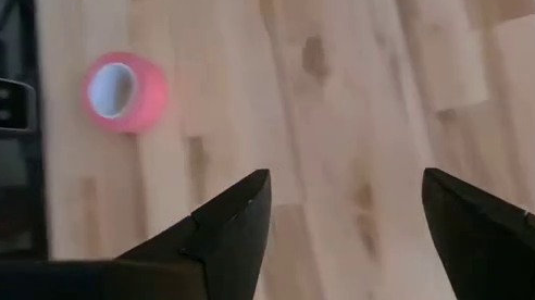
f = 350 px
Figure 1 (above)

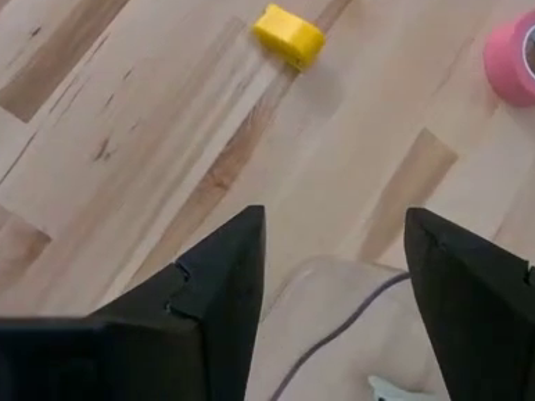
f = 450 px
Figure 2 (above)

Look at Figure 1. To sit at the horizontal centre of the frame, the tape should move right.
